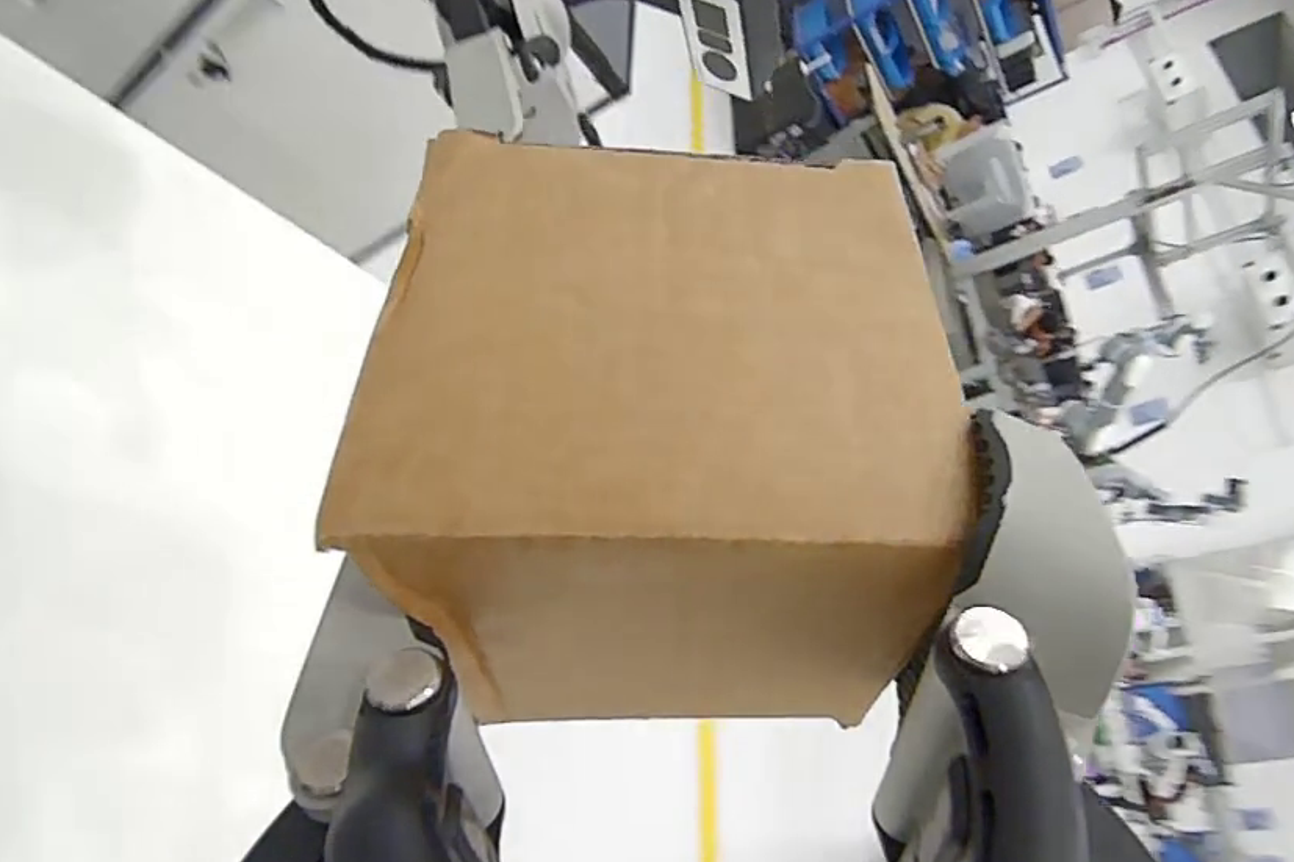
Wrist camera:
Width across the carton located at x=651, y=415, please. 79 mm.
